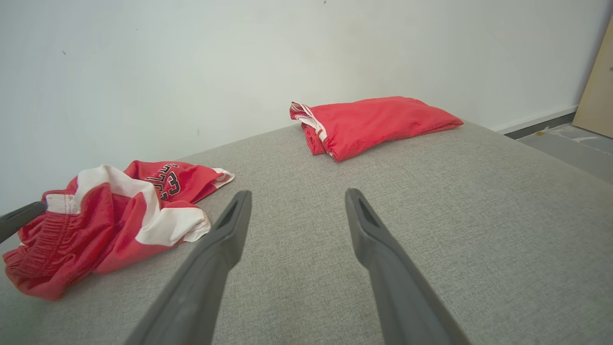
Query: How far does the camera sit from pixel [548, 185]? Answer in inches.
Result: Its depth is about 8.2 inches.
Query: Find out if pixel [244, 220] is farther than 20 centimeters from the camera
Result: No.
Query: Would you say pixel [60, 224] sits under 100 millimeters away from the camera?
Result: No.
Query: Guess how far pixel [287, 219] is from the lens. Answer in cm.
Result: Maybe 23.5 centimeters.
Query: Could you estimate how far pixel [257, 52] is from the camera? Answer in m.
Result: Its depth is about 0.534 meters.
